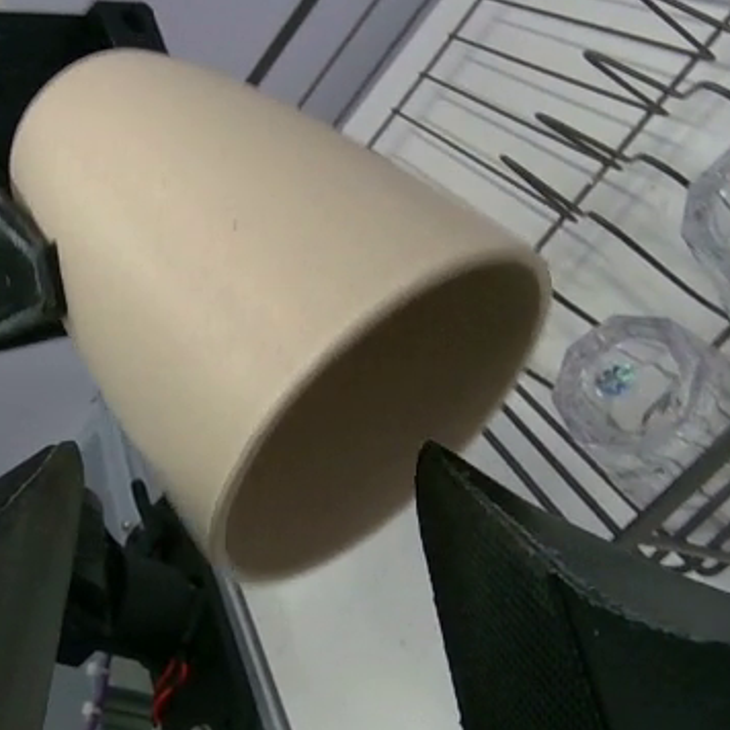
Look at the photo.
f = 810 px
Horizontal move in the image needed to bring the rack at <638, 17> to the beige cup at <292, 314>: left.
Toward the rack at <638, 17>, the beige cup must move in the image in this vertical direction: up.
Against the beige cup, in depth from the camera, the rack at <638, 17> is farther.
